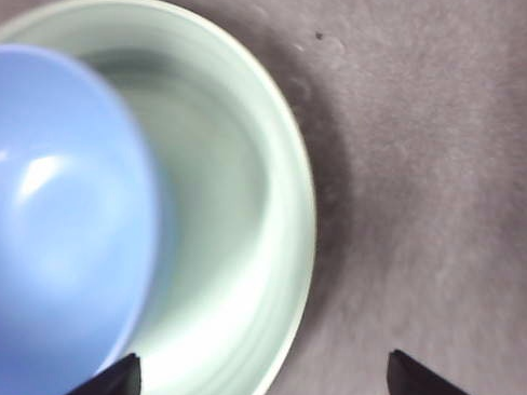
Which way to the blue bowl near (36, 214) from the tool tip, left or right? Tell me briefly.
My answer: left.

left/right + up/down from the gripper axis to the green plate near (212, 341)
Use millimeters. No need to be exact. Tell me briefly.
Shift 22 mm to the left and 35 mm down.

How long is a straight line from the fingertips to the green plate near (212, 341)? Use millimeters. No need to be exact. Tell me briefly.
I'd put it at 81 mm.

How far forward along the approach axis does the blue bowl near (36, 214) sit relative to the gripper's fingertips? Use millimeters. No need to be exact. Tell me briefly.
Something like 116 mm.

